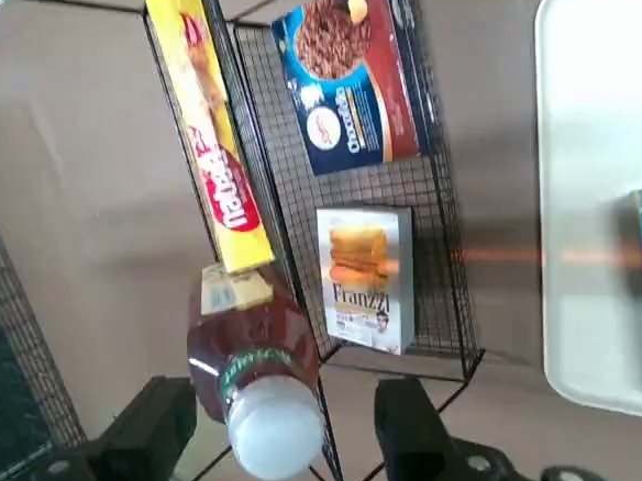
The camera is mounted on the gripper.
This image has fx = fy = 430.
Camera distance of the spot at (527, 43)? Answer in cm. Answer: about 35.9 centimeters
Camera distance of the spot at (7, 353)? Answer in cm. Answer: about 141.2 centimeters
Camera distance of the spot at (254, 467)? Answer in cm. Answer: about 17.0 centimeters
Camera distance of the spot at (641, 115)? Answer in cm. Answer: about 33.2 centimeters
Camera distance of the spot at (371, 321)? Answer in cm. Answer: about 47.1 centimeters
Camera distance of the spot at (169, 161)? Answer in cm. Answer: about 65.8 centimeters
